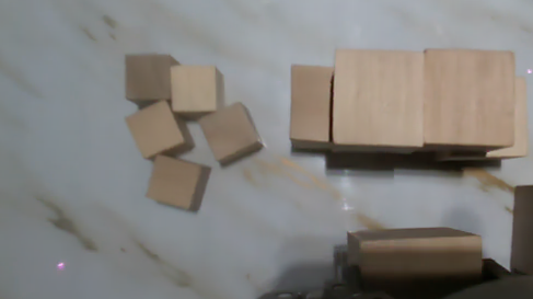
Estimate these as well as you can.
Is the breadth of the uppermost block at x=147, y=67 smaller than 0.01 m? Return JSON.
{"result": false}
